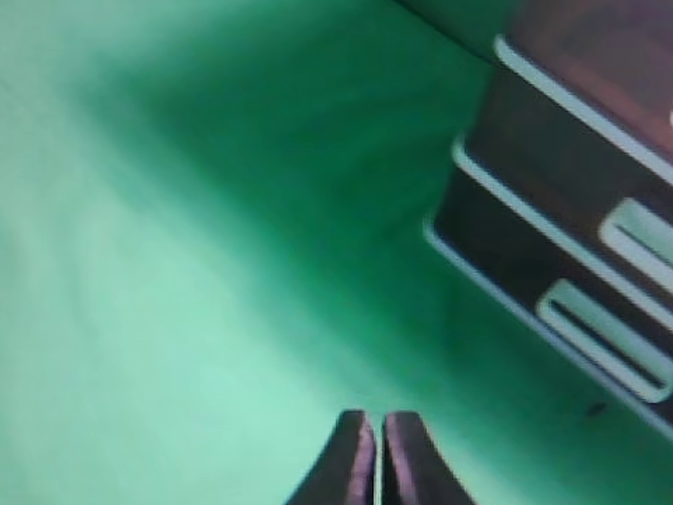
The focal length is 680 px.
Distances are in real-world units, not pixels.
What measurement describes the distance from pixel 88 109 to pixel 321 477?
1.828 ft

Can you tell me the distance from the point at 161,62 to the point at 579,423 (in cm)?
46.6

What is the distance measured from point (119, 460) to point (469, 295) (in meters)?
0.277

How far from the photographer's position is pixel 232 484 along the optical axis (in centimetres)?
44.5

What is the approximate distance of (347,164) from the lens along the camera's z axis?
1.954ft

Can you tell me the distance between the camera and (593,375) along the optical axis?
1.620ft

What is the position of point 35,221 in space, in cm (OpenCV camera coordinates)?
(-22.1, -2.3, 52.6)

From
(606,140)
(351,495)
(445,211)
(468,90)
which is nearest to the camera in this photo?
(351,495)

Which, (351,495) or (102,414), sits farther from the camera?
(102,414)

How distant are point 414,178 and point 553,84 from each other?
0.238 meters

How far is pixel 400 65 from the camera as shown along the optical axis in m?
0.671

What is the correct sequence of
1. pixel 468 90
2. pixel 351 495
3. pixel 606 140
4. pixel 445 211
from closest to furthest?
pixel 351 495 → pixel 606 140 → pixel 445 211 → pixel 468 90

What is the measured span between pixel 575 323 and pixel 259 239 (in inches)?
9.67

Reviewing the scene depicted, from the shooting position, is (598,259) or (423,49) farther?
(423,49)

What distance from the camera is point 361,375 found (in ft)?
1.626

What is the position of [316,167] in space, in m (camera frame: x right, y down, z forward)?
(-0.017, -0.073, 0.589)

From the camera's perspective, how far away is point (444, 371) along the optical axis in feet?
1.660

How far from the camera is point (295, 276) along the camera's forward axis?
53.1 cm

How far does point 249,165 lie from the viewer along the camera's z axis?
58.1 cm

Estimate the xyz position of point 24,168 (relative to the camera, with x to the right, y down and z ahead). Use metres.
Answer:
(-0.239, -0.064, 0.548)

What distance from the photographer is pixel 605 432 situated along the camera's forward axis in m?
0.495

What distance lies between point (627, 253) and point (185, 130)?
14.60 inches
